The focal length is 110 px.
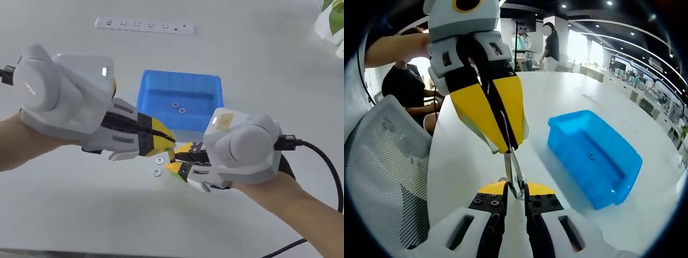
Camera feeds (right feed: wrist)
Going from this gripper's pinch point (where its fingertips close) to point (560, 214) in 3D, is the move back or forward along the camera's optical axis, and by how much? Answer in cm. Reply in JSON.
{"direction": "back", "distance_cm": 7.3}

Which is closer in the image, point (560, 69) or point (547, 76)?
point (547, 76)

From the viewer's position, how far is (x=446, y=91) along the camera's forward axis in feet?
0.23

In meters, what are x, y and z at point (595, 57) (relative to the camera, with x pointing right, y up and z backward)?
(3.393, 3.176, -3.210)

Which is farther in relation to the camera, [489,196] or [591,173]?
[591,173]

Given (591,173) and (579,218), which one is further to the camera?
(591,173)

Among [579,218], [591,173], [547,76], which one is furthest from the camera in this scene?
[547,76]

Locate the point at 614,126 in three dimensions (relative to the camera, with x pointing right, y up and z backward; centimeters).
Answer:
(30.3, 1.8, -25.8)

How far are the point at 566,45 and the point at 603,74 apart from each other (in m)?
2.16

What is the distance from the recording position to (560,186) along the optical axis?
5.67 inches

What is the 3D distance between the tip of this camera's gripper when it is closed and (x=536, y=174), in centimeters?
4.5

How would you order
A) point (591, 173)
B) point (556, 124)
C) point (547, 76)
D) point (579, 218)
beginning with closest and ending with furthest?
point (579, 218) → point (591, 173) → point (556, 124) → point (547, 76)

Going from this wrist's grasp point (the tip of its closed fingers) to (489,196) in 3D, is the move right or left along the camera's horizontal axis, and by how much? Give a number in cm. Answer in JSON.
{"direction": "left", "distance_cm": 2.5}

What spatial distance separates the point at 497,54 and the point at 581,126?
0.734 feet

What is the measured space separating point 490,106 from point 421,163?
8.73 inches

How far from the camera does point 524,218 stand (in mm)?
112

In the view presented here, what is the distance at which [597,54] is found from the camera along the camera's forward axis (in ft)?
10.26

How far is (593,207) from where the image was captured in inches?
4.28

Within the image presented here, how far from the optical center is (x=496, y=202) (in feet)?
0.23

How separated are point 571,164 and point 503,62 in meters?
0.16

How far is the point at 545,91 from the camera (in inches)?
16.75

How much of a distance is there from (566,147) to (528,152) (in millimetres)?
69

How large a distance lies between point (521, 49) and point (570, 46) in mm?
3080

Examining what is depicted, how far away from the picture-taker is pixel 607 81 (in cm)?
174.6

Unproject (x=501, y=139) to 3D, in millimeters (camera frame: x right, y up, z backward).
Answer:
(-9, -5, -69)

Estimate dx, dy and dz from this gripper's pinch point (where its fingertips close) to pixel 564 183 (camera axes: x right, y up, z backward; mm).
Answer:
(67, -15, -21)

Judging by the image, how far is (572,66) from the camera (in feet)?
7.01
